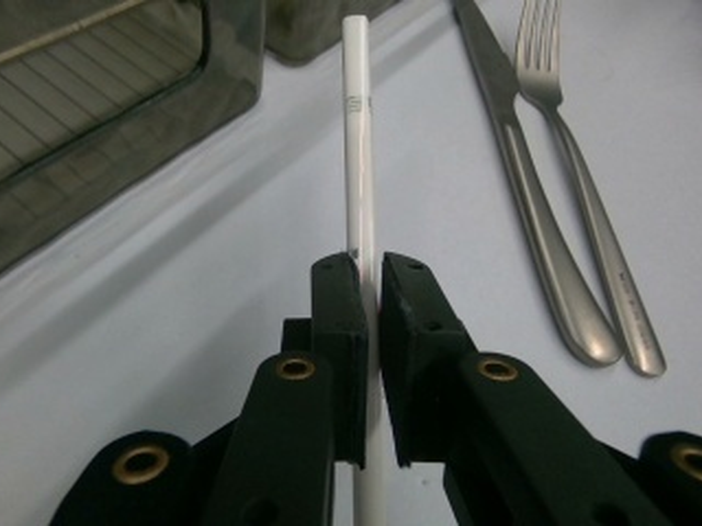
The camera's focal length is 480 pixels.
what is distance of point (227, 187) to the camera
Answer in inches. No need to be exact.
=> 7 inches
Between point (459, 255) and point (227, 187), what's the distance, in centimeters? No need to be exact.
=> 9 centimeters
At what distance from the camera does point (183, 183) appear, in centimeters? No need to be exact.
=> 17 centimeters
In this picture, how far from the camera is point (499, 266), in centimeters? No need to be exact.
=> 18 centimeters
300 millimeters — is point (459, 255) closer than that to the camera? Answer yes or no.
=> yes
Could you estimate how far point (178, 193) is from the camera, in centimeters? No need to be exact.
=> 17 centimeters
